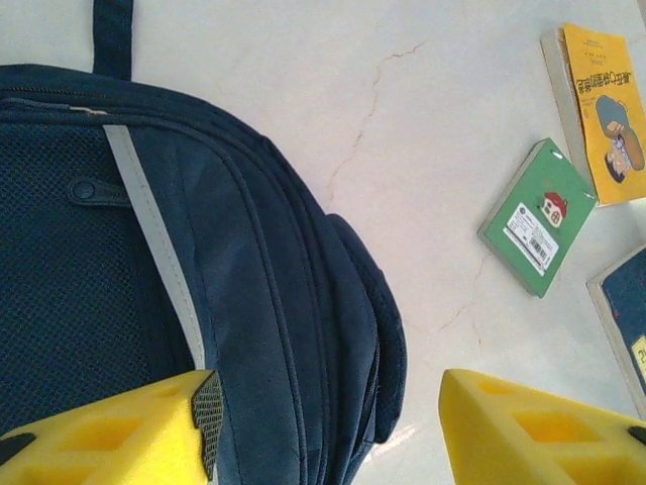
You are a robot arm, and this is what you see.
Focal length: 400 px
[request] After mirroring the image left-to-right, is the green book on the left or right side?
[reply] left
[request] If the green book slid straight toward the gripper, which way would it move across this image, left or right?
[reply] left
